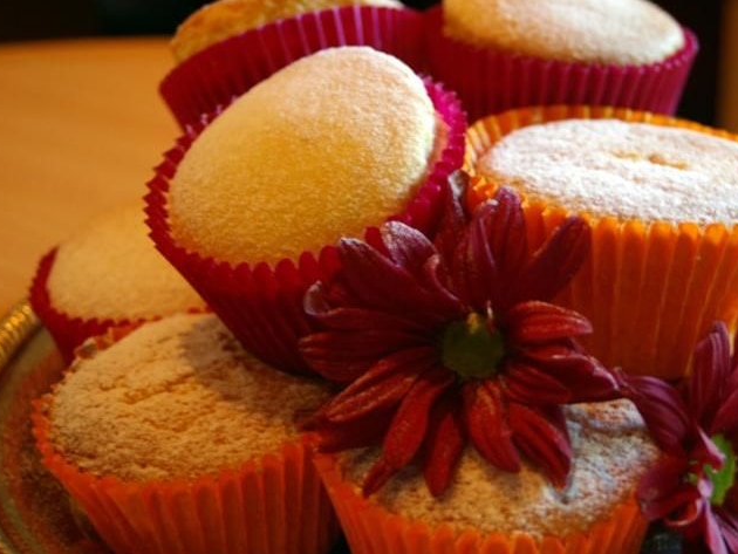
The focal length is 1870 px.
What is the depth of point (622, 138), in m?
0.41
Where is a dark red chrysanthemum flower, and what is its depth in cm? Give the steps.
Position in the image: (455, 346)
Endpoints: (314, 418), (583, 317)
Size in pixels = √((583 − 314)² + (418 − 317)²) = 287 px
Physical size ≈ 5.4 cm
Distance from the camera = focal length × physical size ÷ size in pixels = 1870 × 5.4 ÷ 287 = 35.2 cm
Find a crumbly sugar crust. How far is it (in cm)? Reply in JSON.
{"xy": [642, 173], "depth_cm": 39.3}
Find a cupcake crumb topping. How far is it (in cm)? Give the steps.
Position in the image: (528, 488)
Endpoints: (378, 503), (657, 456)
Size in pixels = √((657 − 378)² + (503 − 456)²) = 283 px
Physical size ≈ 5.3 cm
Distance from the camera = focal length × physical size ÷ size in pixels = 1870 × 5.3 ÷ 283 = 35.0 cm
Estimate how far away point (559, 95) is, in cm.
44.2
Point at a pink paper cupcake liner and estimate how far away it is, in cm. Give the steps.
Position in the image: (287, 279)
Endpoints: (198, 293), (463, 157)
Size in pixels = √((463 − 198)² + (293 − 157)²) = 298 px
Physical size ≈ 6.0 cm
Distance from the camera = focal length × physical size ÷ size in pixels = 1870 × 6.0 ÷ 298 = 37.7 cm
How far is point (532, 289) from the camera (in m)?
0.36
